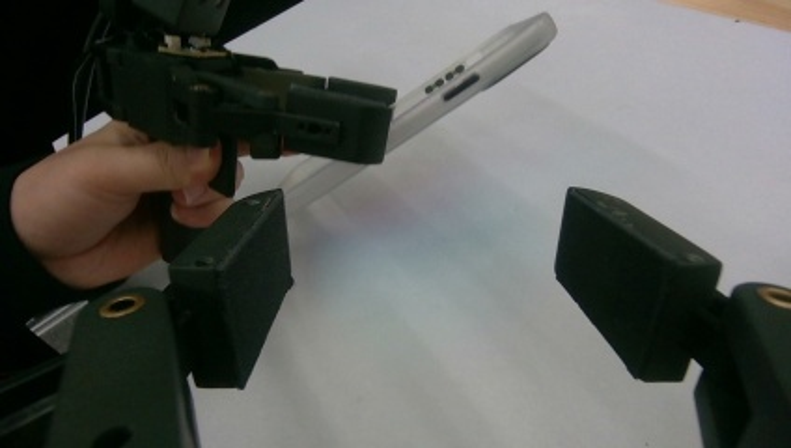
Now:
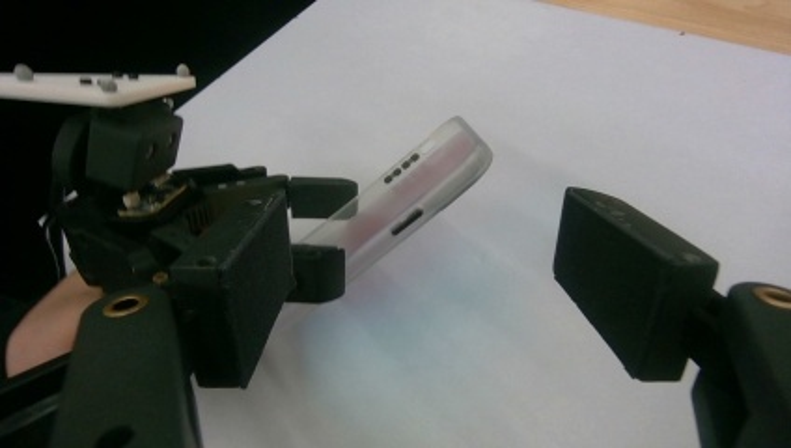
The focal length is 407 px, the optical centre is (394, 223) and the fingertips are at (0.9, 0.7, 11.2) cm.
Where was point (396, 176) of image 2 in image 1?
[437, 87]
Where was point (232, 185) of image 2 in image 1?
[270, 71]
